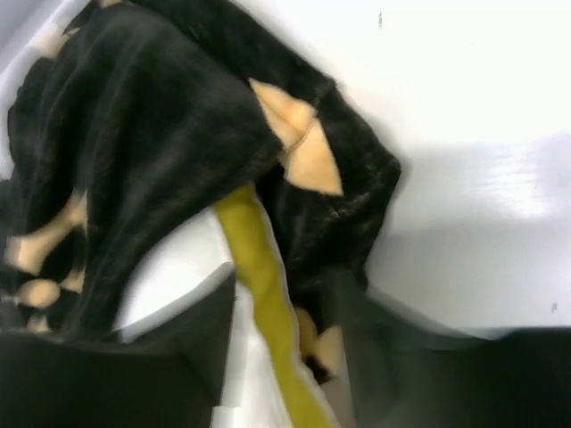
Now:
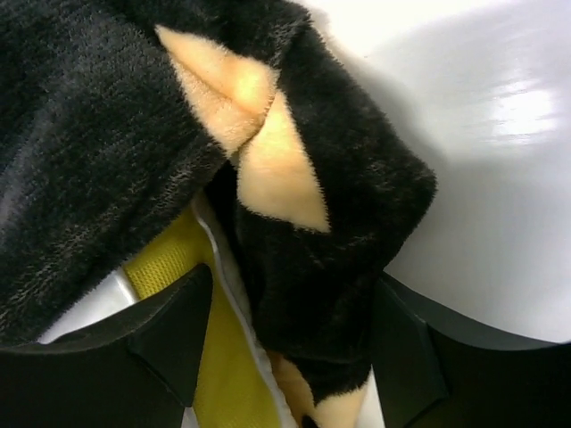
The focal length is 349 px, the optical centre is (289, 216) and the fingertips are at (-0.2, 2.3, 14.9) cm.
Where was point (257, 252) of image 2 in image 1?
[293, 217]
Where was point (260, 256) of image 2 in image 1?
[294, 219]
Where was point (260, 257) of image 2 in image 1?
[295, 220]
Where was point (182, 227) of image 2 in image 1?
[246, 199]
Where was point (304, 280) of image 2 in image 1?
[327, 225]
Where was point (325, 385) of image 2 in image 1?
[325, 321]
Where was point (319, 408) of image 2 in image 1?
[321, 339]
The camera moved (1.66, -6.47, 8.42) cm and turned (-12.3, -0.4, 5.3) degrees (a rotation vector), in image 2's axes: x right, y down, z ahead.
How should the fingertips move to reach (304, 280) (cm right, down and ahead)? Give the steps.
Same point in image 1: (327, 225)
Lens distortion: small
With the camera's turn undone = (327, 225) rotated by (12.3, 0.4, -5.3) degrees = (327, 146)
Shift in y = 146 - 280 = -134 px
Pixels from centre = 146 - 216 = -70 px
Depth = (focal length * move down - pixels from centre * move ahead) / shift = (349 * (-6.47) - (-70) * 8.42) / (-134) = (-2258.03 - (-589.4)) / (-134) = -1668.63 / (-134) = 12.5 cm
Right of the camera = (x - centre x) * depth / focal length = (304 - 289) * 12.5 / 349 = 0.5 cm
Down from the camera = (y - centre y) * depth / focal length = (280 - 216) * 12.5 / 349 = 2.3 cm
From the fingertips = (right, down, depth) - fingertips = (0.5, 2.3, 12.5) - (-0.2, 2.3, 14.9) = (0.7, 0.0, -2.4) cm
Between the fingers? maybe
